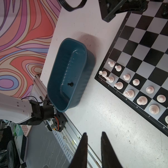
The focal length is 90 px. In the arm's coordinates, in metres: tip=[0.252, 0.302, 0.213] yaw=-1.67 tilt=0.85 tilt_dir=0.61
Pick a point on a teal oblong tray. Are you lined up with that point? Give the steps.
Teal oblong tray: pixel (56, 68)
Spot straight below the gripper: (136, 112)
Gap right in the picture ≈ -0.300 m
Gap up in the picture ≈ 0.157 m
Picture right, in the arm's axes = (cos(yaw), sin(yaw)) = (cos(-1.67), sin(-1.67)) = (-0.099, -0.995)
Picture up, in the arm's axes = (-sin(yaw), cos(yaw)) = (0.995, -0.099)
Move = gap right × picture right + gap up × picture up = -0.300 × (-0.099, -0.995) + 0.157 × (0.995, -0.099) = (0.186, 0.283) m
Target = tip + move = (0.252, 0.302) + (0.186, 0.283) = (0.438, 0.585) m
Length of the move = √(0.186² + 0.283²) = 0.339 m
Lined up (within 0.02 m)? 0.339 ≥ 0.02, so no
